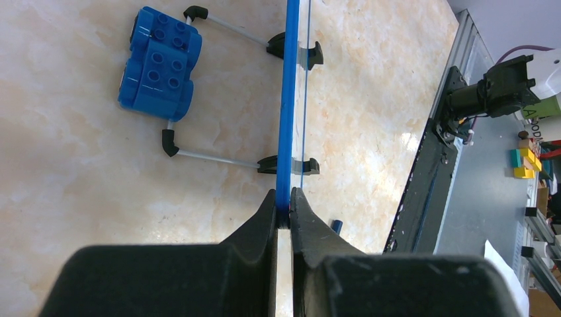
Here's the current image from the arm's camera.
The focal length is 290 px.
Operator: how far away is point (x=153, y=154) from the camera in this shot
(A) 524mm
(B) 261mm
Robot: B
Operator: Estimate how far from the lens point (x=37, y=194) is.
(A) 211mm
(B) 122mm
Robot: A
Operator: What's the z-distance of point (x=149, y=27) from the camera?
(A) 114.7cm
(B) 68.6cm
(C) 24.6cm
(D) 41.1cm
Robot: C
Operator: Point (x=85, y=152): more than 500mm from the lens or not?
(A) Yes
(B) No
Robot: B
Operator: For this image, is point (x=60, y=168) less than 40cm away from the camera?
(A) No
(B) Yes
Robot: B
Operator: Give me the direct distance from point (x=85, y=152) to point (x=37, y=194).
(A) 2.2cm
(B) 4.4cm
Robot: B
